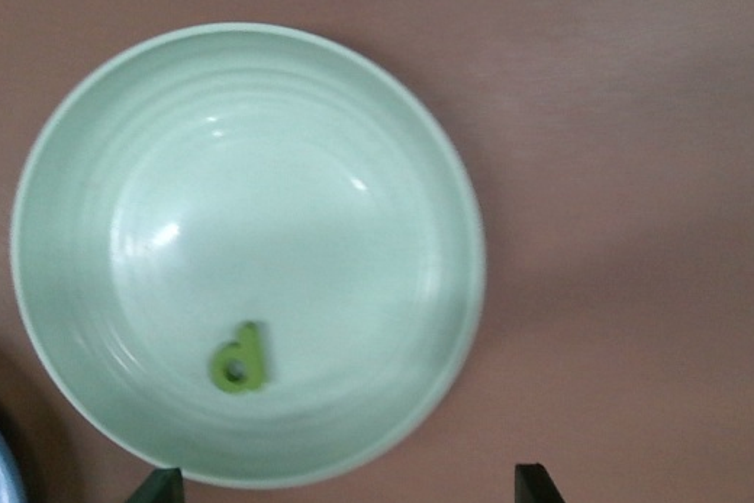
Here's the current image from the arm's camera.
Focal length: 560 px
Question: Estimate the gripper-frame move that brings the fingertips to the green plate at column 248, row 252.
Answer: left by 2.1 inches / up by 2.2 inches / forward by 4.0 inches

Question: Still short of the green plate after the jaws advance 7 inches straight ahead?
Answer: nope

